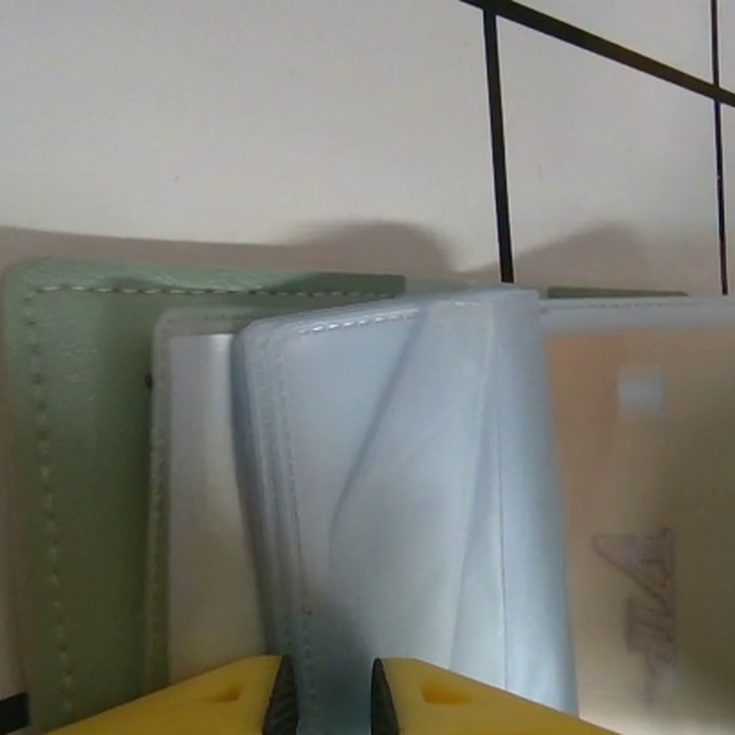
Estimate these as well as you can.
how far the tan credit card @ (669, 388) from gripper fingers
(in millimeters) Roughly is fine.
The tan credit card @ (669, 388) is located 80 millimetres from the end effector's fingertips.

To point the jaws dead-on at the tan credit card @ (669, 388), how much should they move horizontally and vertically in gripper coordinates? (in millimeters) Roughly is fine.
The sideways and vertical offset from the gripper's axis to the tan credit card @ (669, 388) is 60 millimetres right and 24 millimetres up.

